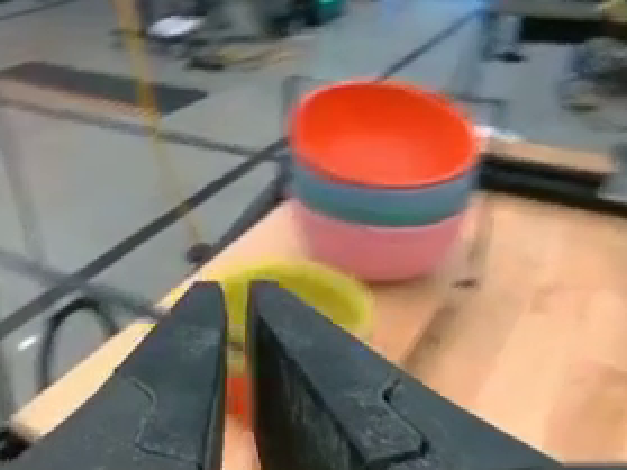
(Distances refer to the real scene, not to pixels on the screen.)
direct distance the spot at x=416, y=133–the spot at x=515, y=396: 224 millimeters
depth reading for the spot at x=57, y=52: 4623 millimeters
the spot at x=461, y=145 depth from viewpoint: 612 millimeters
the spot at x=16, y=79 depth: 4110 millimeters
straight-line distance the spot at x=57, y=52 to the spot at x=64, y=111: 1205 millimeters
the spot at x=515, y=396 observed depth: 590 millimeters
